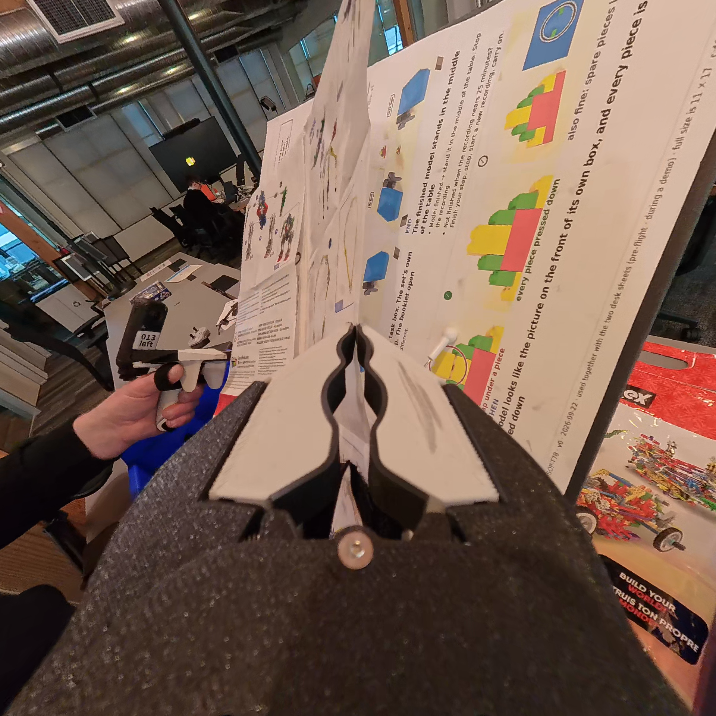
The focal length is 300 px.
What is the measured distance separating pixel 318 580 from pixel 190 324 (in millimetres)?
1513

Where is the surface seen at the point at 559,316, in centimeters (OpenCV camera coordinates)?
(11.0, -2.3, 16.5)

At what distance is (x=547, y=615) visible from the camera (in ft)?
0.145

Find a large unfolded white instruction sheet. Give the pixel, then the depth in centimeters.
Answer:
(333,194), 19.5 centimeters

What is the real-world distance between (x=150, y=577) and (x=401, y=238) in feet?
0.798

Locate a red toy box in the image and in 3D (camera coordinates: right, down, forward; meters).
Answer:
(658, 484), at (0.283, 0.119, 0.283)

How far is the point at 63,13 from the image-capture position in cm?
288.2

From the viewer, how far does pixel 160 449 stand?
1.802 ft

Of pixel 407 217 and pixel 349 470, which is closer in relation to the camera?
pixel 349 470

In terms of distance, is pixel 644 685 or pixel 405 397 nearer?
pixel 644 685

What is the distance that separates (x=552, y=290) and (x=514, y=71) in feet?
0.445

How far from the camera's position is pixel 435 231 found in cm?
22.0

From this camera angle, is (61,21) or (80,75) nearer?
(61,21)

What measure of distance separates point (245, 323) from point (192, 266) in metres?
2.194

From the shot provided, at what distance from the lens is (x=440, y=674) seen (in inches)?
1.54

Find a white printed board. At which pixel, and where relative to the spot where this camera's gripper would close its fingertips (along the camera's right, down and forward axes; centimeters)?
[542, 194], offset (10.4, -7.8, 1.8)

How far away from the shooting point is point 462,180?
0.672ft

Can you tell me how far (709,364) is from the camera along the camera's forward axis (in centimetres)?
34.3

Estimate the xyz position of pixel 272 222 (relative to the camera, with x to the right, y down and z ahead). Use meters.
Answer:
(-0.104, -0.164, 0.364)

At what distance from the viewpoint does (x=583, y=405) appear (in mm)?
157
